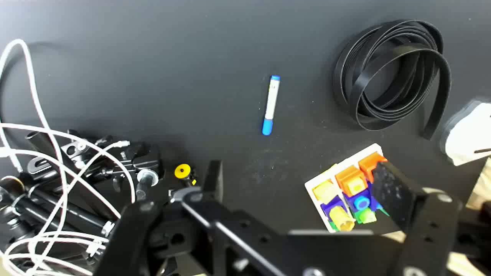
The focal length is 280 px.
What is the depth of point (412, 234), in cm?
8.7
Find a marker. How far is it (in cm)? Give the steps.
Pixel: (275, 78)
Edges: (266, 135), (275, 75)
Span in the image = √((275 − 266)² + (135 − 75)²) = 61 px
Physical span ≈ 13.1 cm
Depth = focal length × physical span ÷ span in the image = 280 × 13.1 ÷ 61 = 60.1 cm
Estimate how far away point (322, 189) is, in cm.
71.8
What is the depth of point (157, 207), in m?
0.108
